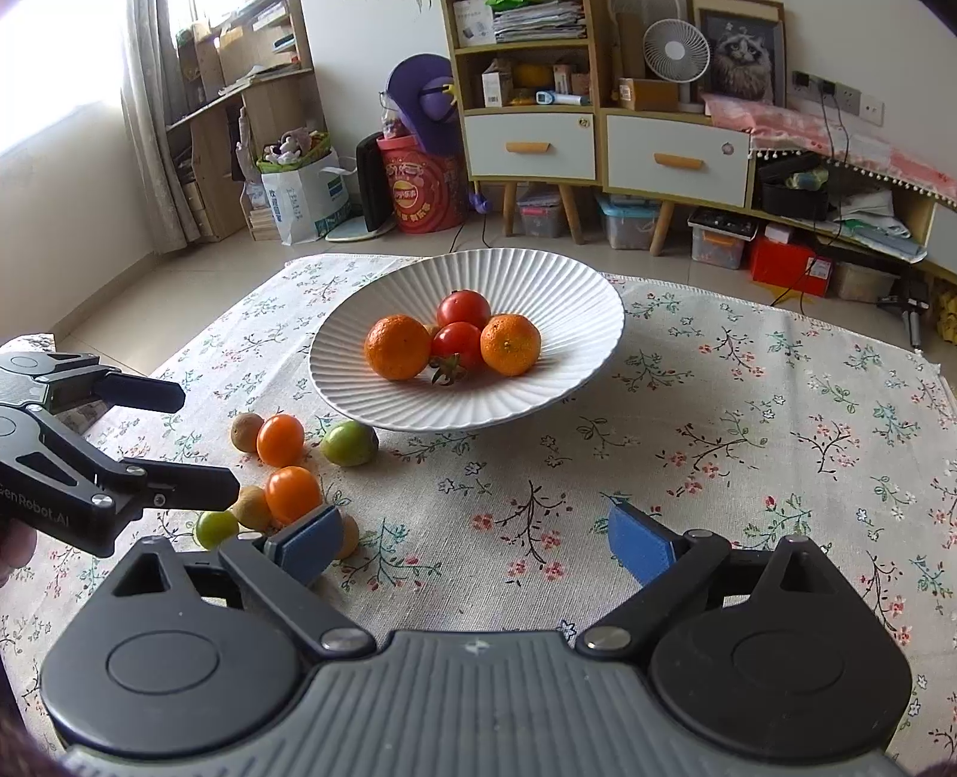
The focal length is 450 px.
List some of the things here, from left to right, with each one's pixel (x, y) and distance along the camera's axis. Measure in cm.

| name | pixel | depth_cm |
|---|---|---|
| green fruit | [212, 528] | 20.9 |
| orange tomato | [280, 439] | 25.5 |
| orange tomato | [292, 492] | 21.8 |
| white shopping bag | [307, 202] | 140.3 |
| green fruit | [349, 443] | 24.5 |
| red bucket | [429, 192] | 128.0 |
| red tomato | [462, 338] | 27.2 |
| red tomato | [470, 306] | 30.0 |
| clear plastic storage box | [541, 208] | 116.3 |
| white fluted plate | [579, 316] | 28.5 |
| clear plastic storage box | [628, 226] | 107.7 |
| clear plastic storage box | [709, 247] | 99.6 |
| red box | [797, 266] | 86.6 |

